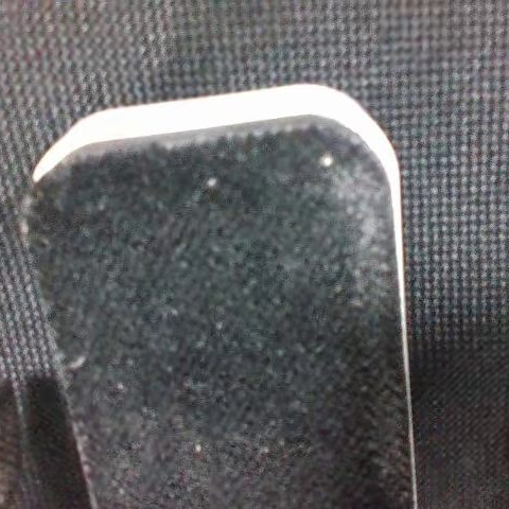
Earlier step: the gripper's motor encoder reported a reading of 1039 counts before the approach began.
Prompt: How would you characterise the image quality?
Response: Grainy and somewhat soft

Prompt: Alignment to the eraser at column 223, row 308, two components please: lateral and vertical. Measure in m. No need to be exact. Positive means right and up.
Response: -0.01, +0.03

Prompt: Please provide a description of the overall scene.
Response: A dark, fuzzy-surfaced object with rounded corners and a bright white edge occupies the centre of the view and extends past the bottom of the picture. Behind it is a dark grey woven fabric with a visible mesh-like texture. Small pale specks are scattered over the object's dark face.

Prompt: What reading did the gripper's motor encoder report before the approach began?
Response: 1039 counts

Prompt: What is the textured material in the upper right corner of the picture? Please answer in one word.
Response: Fabric

